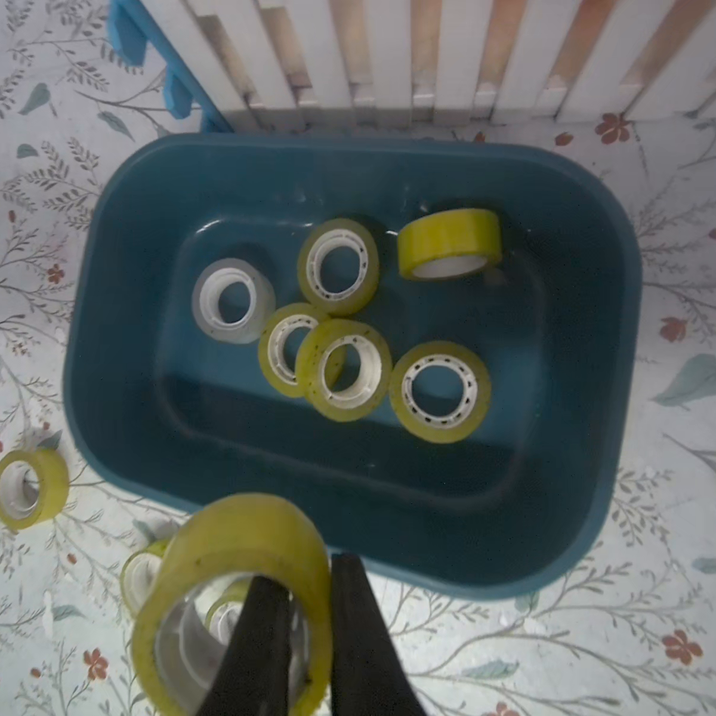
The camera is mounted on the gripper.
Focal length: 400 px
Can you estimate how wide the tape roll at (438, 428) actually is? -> 4.8 cm
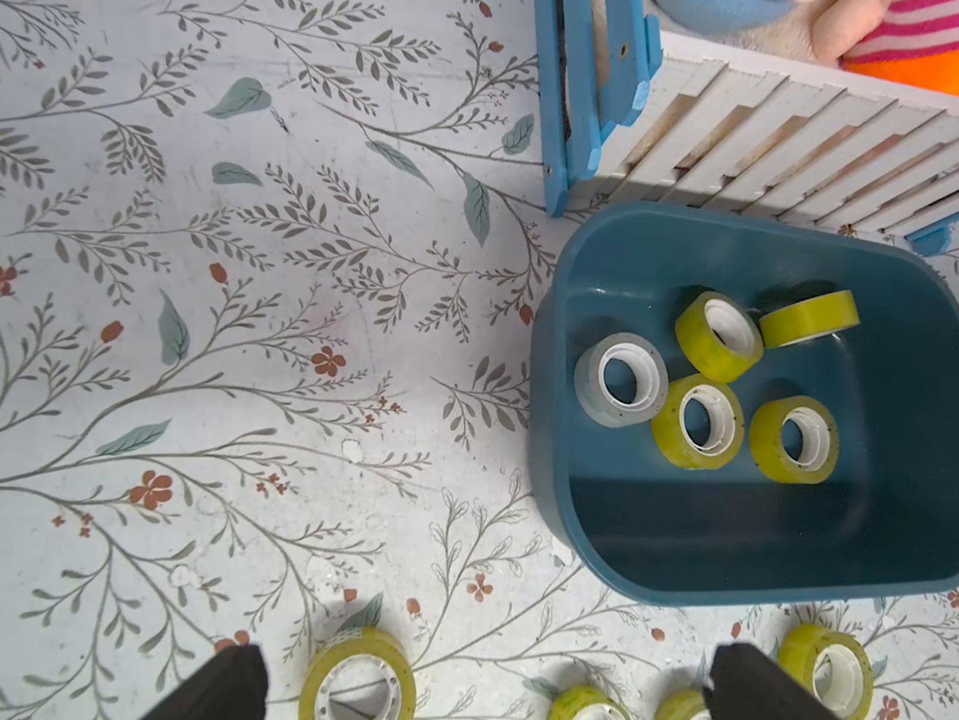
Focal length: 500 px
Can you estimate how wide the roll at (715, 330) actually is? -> 4.7 cm
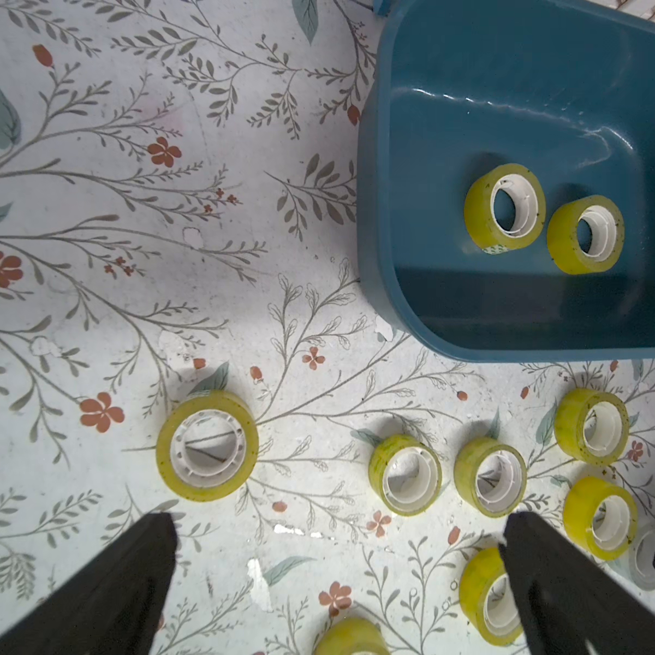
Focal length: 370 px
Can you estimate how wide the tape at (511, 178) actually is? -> 5.1 cm
